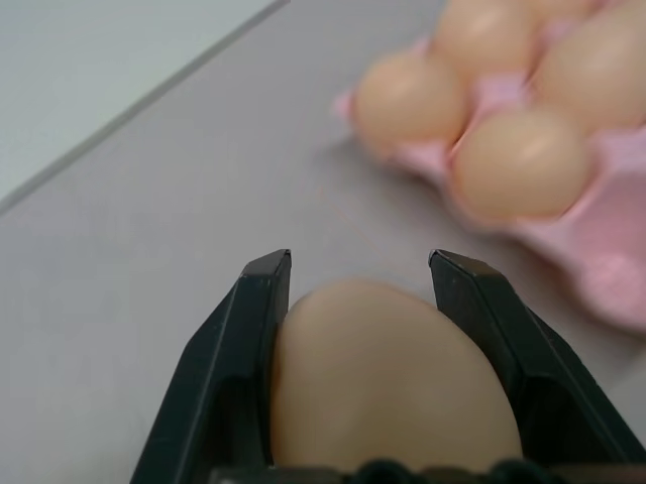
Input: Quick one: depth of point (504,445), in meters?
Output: 0.060 m
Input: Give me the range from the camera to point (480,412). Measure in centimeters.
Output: 6.2 cm
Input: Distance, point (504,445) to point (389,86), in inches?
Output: 4.4 in
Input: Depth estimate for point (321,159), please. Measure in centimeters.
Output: 17.1 cm
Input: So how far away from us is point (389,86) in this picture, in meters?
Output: 0.133 m
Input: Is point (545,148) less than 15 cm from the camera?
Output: yes
